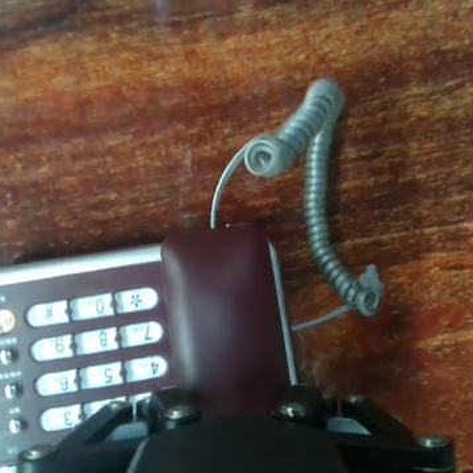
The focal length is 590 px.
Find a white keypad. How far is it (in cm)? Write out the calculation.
Position in the image: (46, 314)
Edge pixels: (26, 317), (66, 310)
Span in pixels = √((66 − 26)² + (317 − 310)²) = 41 px
Actual span ≈ 2.1 cm
Depth = focal length × actual span ÷ span in pixels = 590 × 2.1 ÷ 41 = 30.2 cm
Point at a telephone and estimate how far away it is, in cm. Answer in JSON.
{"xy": [113, 326], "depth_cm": 31.3}
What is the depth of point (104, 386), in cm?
31.2
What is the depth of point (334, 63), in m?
0.335
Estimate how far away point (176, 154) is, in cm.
33.8
